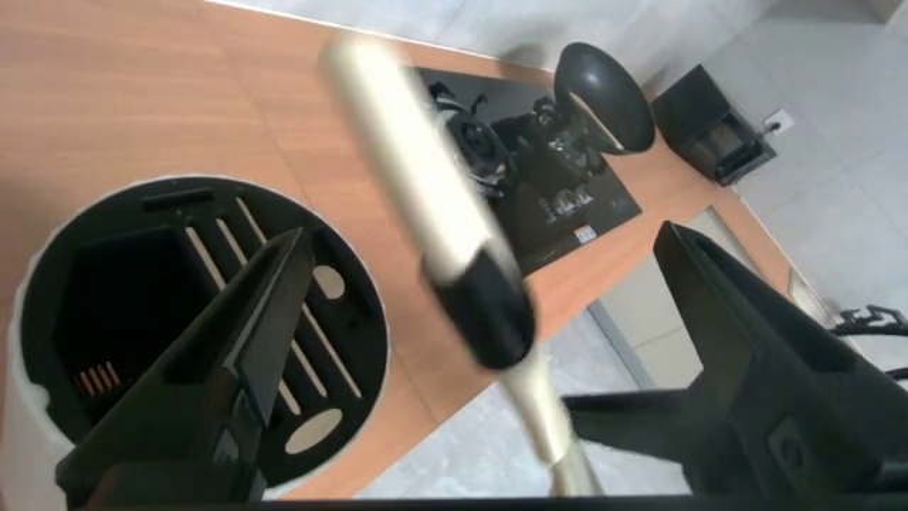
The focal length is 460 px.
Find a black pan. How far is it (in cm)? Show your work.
Position in the image: (603, 92)
Opposite edges: (560, 55), (647, 149)
Size in pixels = √((647 − 560)² + (149 − 55)²) = 128 px
Actual size ≈ 32.1 cm
Depth = focal length × actual size ÷ size in pixels = 460 × 32.1 ÷ 128 = 115.4 cm
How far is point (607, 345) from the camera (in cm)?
259.1
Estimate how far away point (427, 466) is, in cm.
148.3
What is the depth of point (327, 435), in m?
0.188
